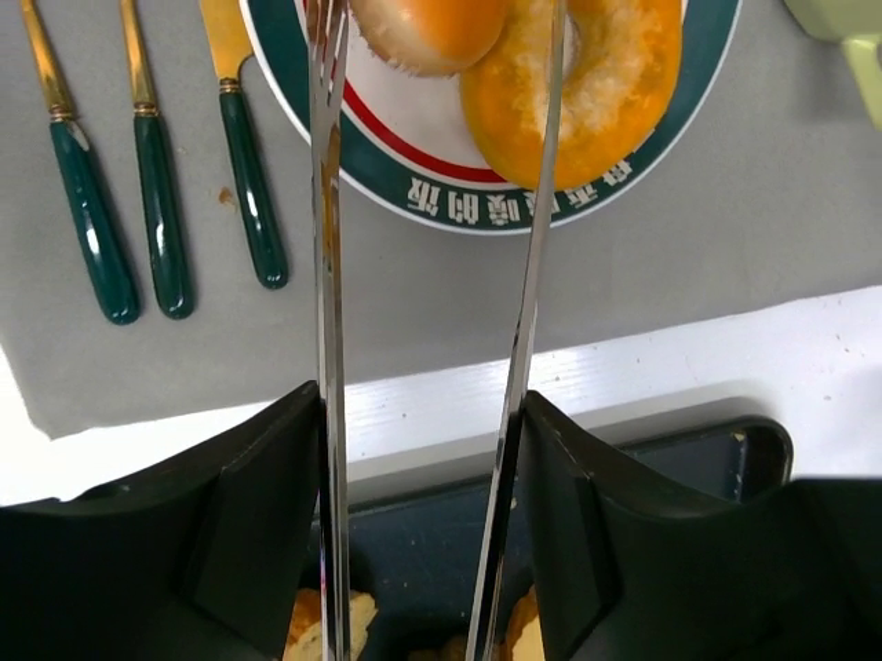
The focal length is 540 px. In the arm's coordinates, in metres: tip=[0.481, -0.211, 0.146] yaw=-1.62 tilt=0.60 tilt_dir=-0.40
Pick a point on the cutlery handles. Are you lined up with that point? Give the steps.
Cutlery handles: pixel (90, 227)
Going straight down, the gripper lands at: (374, 295)
Gap right in the image: about -0.113 m
Gap up in the image: about 0.035 m
Image right, in the arm's axes = (cos(yaw), sin(yaw)) = (cos(-1.62), sin(-1.62)) = (-0.049, -0.999)
Image up, in the arm's axes = (-sin(yaw), cos(yaw)) = (0.999, -0.049)
Move = gap right * image right + gap up * image up = -0.113 * (-0.049, -0.999) + 0.035 * (0.999, -0.049) = (0.041, 0.111) m
Goal = tip + move = (0.481, -0.211) + (0.041, 0.111) = (0.522, -0.100) m
Length of the move = sqrt(0.041^2 + 0.111^2) = 0.118 m
Lined up (within 0.02 m)? 0.118 >= 0.02, so no
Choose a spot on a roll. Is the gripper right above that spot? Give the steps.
Roll: pixel (427, 19)
Going straight down, the gripper lands at: (374, 295)
Gap right in the image: about 0.015 m
Gap up in the image: about 0.105 m
Image right, in the arm's axes = (cos(yaw), sin(yaw)) = (cos(-1.62), sin(-1.62)) = (-0.049, -0.999)
Image up, in the arm's axes = (-sin(yaw), cos(yaw)) = (0.999, -0.049)
Move = gap right * image right + gap up * image up = 0.015 * (-0.049, -0.999) + 0.105 * (0.999, -0.049) = (0.104, -0.020) m
Goal = tip + move = (0.481, -0.211) + (0.104, -0.020) = (0.585, -0.231) m
Length of the move = sqrt(0.104^2 + (-0.020)^2) = 0.106 m
Lined up (within 0.02 m)? 0.106 >= 0.02, so no
